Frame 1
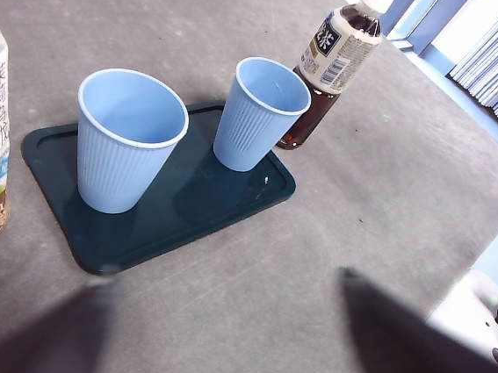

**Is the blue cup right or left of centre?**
left

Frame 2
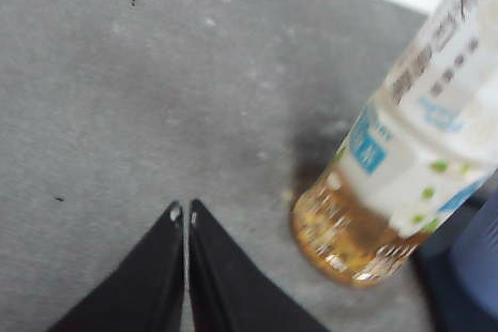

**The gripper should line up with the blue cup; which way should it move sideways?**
right

